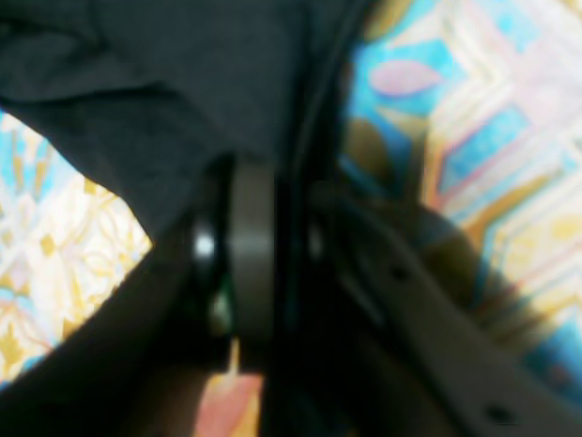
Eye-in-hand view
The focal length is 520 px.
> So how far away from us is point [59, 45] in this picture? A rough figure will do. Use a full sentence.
The camera sees point [59, 45] at a depth of 163mm.
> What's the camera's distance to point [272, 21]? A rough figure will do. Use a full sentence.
Point [272, 21] appears at a camera distance of 118mm.
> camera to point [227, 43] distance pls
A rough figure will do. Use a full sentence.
From the viewpoint of this photo, point [227, 43] is 124mm away.
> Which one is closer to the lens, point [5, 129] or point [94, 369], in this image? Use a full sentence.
Of point [94, 369] and point [5, 129], the one nearer the lens is point [94, 369].
